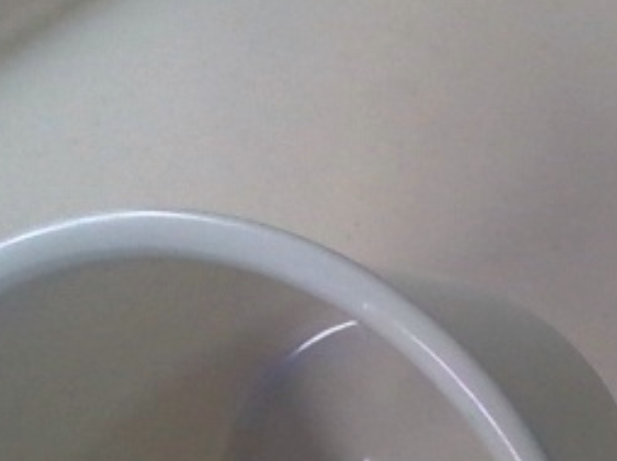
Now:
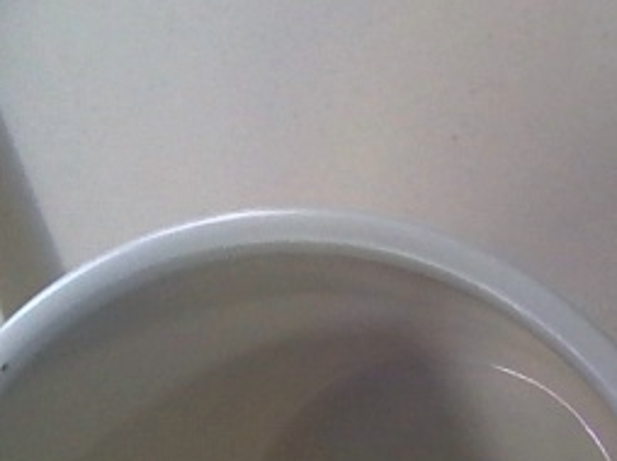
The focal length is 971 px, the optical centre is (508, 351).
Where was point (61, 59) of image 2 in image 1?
[11, 203]
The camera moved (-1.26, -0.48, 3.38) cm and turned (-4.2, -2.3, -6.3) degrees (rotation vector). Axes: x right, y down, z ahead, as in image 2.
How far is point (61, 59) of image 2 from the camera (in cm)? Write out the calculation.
Same point in image 1: (11, 203)
Lens distortion: small
With the camera's turn undone = (11, 203) rotated by (4.2, 2.3, 6.3) degrees = (75, 81)
Shift in y = 81 - 59 = 22 px
Pixels from centre = 81 - 351 = -270 px
Depth = (focal length · move down - pixels from centre · move ahead) / shift = (971 · (-0.48) - (-270) · 3.38) / 22 = (-466.08 - (-912.6)) / 22 = 446.52 / 22 = 20.3 cm
